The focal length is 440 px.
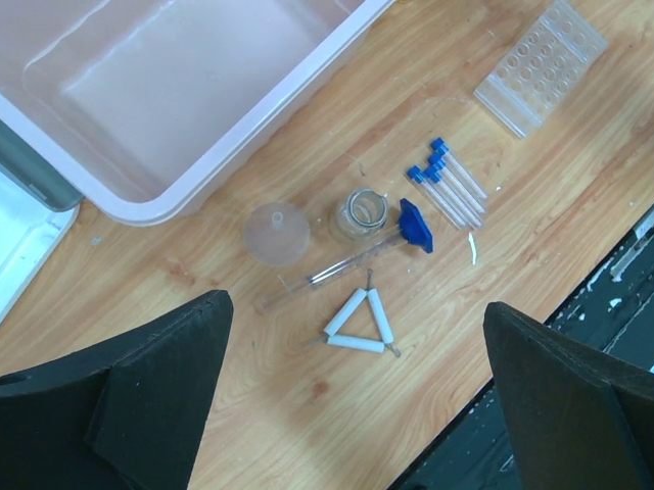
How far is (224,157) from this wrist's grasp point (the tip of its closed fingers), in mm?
175

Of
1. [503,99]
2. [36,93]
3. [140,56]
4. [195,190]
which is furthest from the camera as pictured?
[503,99]

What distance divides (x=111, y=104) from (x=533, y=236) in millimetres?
441

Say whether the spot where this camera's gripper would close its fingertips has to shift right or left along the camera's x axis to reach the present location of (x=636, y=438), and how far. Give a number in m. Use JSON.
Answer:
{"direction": "right", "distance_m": 0.038}

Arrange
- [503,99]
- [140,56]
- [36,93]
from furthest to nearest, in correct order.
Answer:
[503,99], [140,56], [36,93]

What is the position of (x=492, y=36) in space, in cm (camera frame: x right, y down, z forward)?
(18.4, -23.3, 47.9)

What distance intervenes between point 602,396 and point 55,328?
0.44m

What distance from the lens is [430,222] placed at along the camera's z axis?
1.472 feet

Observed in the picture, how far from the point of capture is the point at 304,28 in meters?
0.45

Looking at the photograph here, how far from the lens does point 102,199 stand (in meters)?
0.28

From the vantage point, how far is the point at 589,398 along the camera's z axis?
7.8 centimetres

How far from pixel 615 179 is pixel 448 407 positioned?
31.8cm

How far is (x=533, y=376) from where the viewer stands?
103 millimetres

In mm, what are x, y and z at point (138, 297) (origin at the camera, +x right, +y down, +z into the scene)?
(-171, 48, 412)

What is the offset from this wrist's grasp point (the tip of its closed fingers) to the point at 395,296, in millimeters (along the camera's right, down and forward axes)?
(60, 31, 288)

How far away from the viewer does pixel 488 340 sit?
14.0 centimetres

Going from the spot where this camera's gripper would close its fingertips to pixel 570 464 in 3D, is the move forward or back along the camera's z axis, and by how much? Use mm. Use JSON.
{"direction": "back", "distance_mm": 65}

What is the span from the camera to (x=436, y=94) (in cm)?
46.4

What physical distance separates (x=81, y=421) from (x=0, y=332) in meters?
0.41

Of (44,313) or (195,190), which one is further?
(44,313)

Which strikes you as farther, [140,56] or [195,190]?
[140,56]

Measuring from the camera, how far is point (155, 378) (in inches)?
3.88

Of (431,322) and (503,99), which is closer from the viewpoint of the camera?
(431,322)

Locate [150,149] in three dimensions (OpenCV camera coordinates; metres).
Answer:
(-0.164, -0.089, 0.424)

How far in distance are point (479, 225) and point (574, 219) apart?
0.371 feet

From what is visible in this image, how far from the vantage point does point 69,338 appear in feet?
1.32

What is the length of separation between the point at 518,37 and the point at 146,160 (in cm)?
41.8
